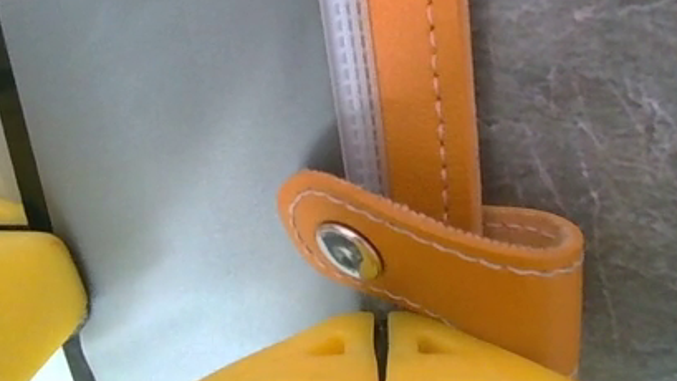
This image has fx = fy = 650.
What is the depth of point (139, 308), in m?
0.105
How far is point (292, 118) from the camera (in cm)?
8.6
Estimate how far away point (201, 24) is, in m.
0.086
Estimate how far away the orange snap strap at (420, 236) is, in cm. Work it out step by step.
Real size ≈ 3.9 cm
Edge pixels: (287, 182), (581, 303)
Apparent size = sqrt((581 - 287)^2 + (303 - 182)^2) = 318 px
Depth = focal length * real size / apparent size = 650 * 3.9 / 318 = 8.0 cm
